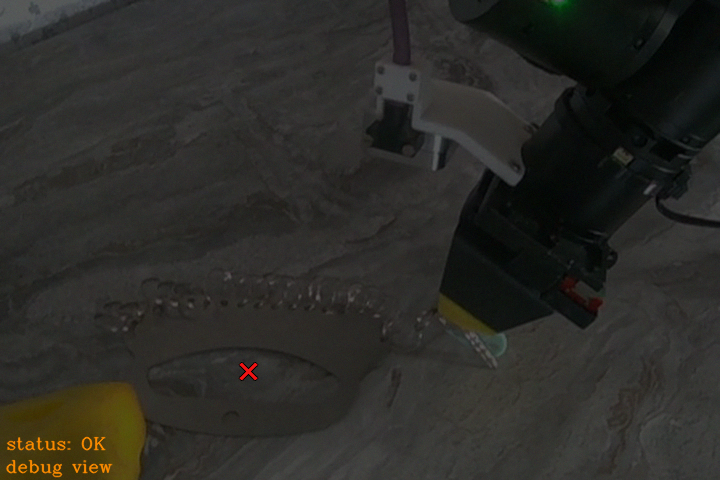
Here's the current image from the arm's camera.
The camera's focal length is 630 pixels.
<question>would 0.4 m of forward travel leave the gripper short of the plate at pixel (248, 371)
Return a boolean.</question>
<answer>false</answer>
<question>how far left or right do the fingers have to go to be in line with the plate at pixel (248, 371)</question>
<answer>left by 0.112 m</answer>
